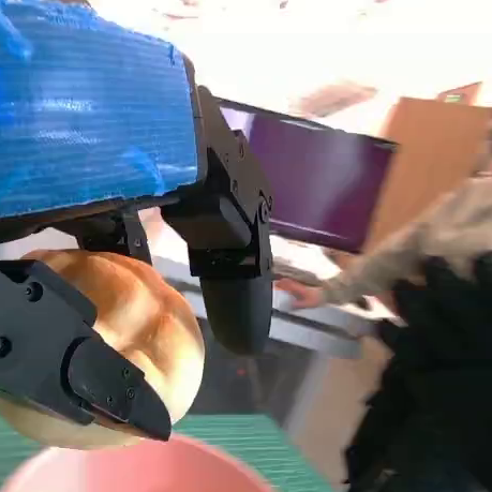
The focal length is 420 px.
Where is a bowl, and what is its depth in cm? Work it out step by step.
Pixel: (179, 475)
Edge pixels: (13, 474), (256, 474)
Apparent size = 256 − 13 = 243 px
Real size ≈ 17.4 cm
Distance = focal length × real size / apparent size = 420 × 17.4 / 243 = 30.1 cm
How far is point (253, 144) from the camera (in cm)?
119.5
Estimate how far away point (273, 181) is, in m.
1.228
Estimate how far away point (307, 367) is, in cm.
138.3
